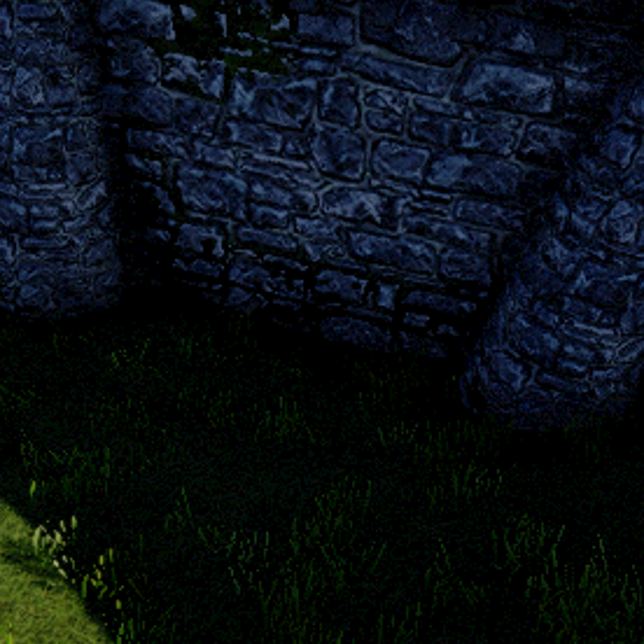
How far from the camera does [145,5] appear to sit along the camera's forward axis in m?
9.87

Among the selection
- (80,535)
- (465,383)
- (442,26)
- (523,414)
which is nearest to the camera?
(80,535)

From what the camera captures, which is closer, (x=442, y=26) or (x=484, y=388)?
(x=442, y=26)

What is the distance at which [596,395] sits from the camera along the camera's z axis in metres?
9.75

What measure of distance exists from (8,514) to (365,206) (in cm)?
624

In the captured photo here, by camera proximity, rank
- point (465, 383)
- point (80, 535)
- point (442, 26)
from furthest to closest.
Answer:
point (465, 383), point (442, 26), point (80, 535)

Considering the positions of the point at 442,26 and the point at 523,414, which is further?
the point at 523,414

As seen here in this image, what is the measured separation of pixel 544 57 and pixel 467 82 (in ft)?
3.25

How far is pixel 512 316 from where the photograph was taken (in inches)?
395

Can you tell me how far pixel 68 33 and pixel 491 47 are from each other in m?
5.55

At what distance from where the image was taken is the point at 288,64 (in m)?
9.89

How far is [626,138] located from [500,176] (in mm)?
1802

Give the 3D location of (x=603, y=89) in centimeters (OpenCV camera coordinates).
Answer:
(341, -282, 915)

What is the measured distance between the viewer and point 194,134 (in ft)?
35.6

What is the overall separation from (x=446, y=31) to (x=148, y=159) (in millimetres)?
4802

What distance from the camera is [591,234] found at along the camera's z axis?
9.10 metres

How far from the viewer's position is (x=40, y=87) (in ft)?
33.0

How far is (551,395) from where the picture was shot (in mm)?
9834

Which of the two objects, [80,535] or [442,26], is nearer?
[80,535]

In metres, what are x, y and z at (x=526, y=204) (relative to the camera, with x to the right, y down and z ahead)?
(2.79, -1.61, 10.27)

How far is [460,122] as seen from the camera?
981cm

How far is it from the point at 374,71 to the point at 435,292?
3.49m

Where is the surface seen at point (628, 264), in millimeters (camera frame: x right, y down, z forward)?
(3673, -687, 9021)
